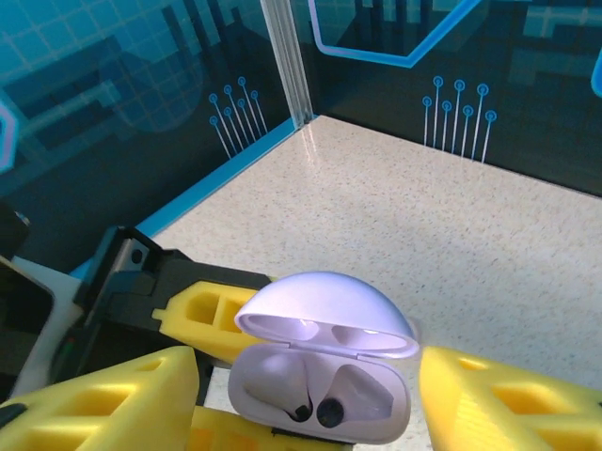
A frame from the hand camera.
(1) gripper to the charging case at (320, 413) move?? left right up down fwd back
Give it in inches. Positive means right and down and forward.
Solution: [0.1, 0.8, 0.0]
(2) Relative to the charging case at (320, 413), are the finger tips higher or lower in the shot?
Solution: higher
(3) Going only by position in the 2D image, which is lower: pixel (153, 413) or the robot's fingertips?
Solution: pixel (153, 413)
